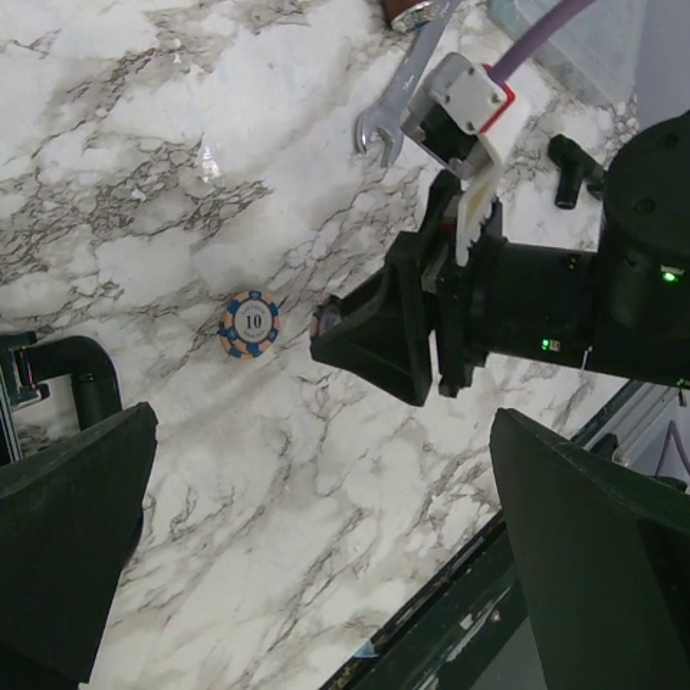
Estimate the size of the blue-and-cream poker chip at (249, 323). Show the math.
True span ≈ 4.5 cm
Opposite edges: (249, 291), (249, 358)
Apparent span = 358 - 291 = 67 px
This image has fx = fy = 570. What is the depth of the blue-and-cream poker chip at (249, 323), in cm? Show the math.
Distance = focal length · true span / apparent span = 570 · 4.5 / 67 = 38.3 cm
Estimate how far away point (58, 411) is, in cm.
31.0
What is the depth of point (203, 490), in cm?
37.3
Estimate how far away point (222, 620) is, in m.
0.390
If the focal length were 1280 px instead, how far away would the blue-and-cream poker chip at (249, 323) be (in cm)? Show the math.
Distance = focal length · true span / apparent span = 1280 · 4.5 / 67 = 86.0 cm
